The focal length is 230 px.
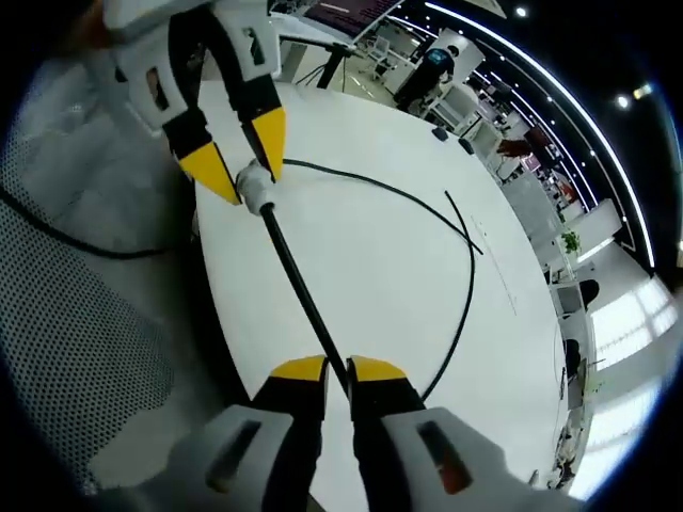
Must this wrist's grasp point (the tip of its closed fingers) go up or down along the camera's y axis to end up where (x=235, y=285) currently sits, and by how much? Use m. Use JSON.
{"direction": "up", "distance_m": 0.036}

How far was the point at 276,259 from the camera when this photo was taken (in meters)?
0.228

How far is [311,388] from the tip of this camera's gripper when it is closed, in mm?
55

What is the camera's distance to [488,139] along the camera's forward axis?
5.522 feet

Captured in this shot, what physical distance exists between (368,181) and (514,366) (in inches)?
19.86

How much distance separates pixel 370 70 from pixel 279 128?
5.239 meters

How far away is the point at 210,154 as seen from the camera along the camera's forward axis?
0.303 ft

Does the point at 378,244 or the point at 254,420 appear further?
the point at 378,244

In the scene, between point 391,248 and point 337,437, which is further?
point 391,248

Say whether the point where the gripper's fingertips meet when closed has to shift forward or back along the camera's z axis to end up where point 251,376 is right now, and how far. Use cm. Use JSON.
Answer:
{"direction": "forward", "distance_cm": 4.2}

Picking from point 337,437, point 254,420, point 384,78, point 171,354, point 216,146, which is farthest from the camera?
point 384,78

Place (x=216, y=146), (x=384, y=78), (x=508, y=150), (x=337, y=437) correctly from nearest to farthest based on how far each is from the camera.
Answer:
(x=216, y=146) → (x=337, y=437) → (x=508, y=150) → (x=384, y=78)

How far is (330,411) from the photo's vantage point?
182mm

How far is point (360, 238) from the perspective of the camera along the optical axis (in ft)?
0.960

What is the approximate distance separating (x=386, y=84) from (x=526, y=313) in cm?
472.3

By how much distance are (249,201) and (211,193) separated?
154 millimetres

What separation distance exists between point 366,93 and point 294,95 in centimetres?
334.2

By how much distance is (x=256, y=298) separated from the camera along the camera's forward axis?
20.2cm

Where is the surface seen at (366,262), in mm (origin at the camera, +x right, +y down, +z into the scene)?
(32, 5, 280)

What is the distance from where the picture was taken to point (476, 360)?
30.0 centimetres

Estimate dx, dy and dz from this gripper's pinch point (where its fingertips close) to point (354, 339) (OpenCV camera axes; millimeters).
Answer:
(10, 24, 102)

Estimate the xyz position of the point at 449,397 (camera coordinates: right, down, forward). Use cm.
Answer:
(15.2, 19.5, 24.6)

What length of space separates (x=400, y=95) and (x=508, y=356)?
409.3 centimetres

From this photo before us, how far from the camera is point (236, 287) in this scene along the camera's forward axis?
19.6 cm

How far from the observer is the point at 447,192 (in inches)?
19.28

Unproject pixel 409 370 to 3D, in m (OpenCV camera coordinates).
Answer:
(0.082, 0.135, 0.239)

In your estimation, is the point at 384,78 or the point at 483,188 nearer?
the point at 483,188
